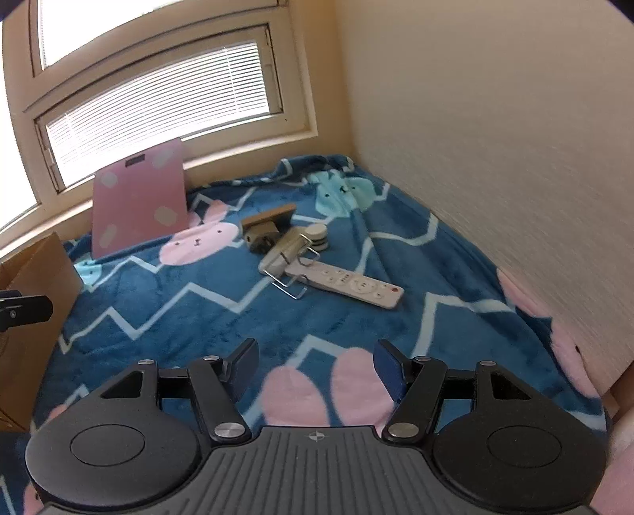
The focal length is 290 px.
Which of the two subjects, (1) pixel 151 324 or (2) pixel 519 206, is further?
(1) pixel 151 324

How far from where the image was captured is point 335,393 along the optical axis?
0.809ft

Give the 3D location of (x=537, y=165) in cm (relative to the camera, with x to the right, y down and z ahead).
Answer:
(20.7, -10.1, 20.4)

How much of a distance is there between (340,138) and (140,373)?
682 mm

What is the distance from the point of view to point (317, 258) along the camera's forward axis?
0.410 meters

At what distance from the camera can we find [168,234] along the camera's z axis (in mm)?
552

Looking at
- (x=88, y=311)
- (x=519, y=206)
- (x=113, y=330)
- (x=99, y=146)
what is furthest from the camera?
(x=99, y=146)

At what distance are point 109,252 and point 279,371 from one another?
515 mm

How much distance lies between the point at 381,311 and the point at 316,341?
78 mm

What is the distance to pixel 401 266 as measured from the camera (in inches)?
14.59

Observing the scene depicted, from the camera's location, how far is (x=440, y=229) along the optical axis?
37.6cm

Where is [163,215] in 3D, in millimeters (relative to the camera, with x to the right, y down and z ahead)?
(-322, -124, 562)

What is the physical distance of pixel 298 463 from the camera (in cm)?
4.8

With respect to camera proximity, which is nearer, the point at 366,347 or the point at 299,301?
the point at 366,347

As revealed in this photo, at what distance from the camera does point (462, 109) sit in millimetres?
277

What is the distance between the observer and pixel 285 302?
35.0 cm

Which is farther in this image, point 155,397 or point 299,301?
point 299,301

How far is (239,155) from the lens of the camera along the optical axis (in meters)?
0.625

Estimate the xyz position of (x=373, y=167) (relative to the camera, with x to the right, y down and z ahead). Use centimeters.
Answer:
(11.9, -22.1, 58.1)

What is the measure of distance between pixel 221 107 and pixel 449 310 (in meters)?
0.692

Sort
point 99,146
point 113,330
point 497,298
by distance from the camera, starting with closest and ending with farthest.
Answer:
1. point 497,298
2. point 113,330
3. point 99,146

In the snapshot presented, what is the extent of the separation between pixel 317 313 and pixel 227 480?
28.8 centimetres

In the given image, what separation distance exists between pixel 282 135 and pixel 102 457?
0.754 m
